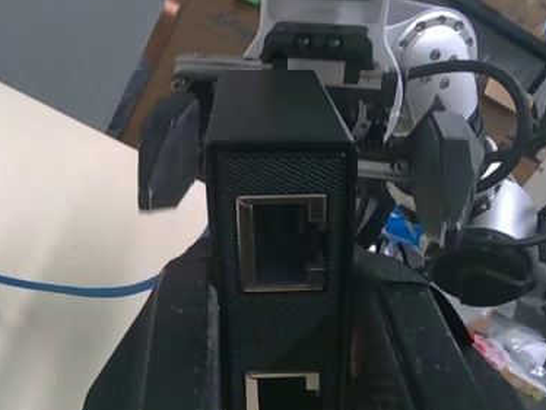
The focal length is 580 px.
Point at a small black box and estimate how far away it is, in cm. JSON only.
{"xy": [279, 140], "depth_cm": 7.7}
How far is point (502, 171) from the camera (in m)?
0.24
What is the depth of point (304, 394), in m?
0.09
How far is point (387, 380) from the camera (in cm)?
6.6
